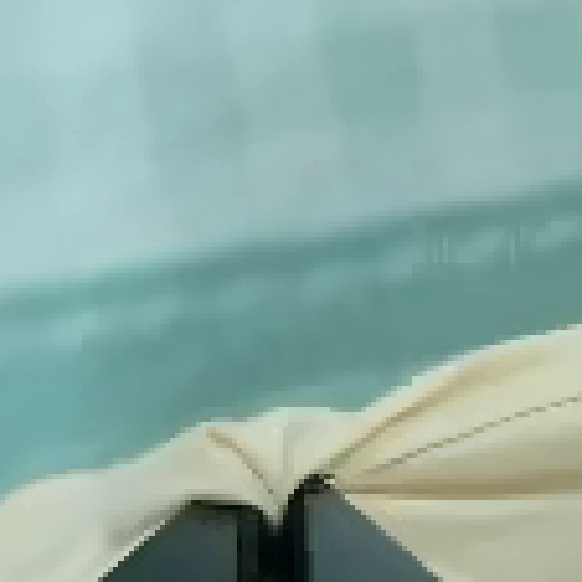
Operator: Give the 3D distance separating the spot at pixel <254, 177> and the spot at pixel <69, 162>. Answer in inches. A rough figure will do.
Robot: Straight line: 3 inches.
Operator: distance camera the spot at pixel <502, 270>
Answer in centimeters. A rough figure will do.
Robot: Somewhere near 52 centimeters.
